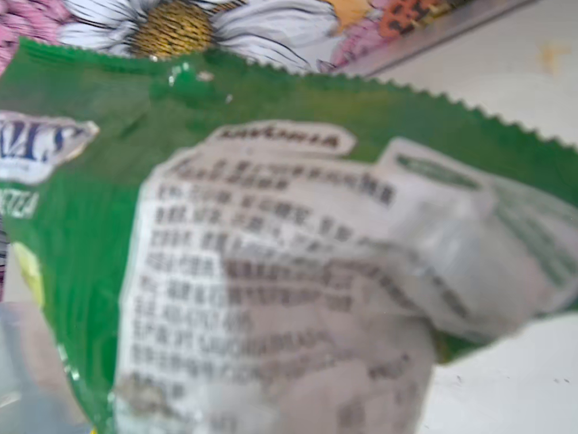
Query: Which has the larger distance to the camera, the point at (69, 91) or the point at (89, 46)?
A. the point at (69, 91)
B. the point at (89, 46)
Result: B
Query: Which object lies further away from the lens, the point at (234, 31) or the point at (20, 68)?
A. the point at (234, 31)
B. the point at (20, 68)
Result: A
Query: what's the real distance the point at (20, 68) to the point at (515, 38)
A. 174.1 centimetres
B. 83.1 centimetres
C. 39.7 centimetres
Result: C
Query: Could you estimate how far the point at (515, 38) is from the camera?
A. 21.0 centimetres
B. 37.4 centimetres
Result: B
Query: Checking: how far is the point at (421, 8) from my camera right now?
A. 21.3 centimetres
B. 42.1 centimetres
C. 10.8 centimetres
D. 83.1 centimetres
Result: B
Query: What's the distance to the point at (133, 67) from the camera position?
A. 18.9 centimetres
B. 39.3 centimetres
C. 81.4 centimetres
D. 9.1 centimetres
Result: D
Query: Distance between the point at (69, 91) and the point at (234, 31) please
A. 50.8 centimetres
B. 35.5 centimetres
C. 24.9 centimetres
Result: B
